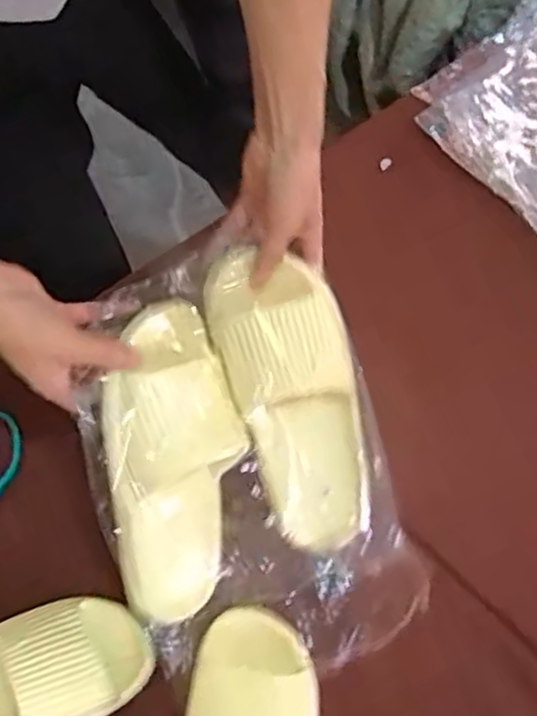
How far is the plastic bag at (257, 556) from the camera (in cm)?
59.0
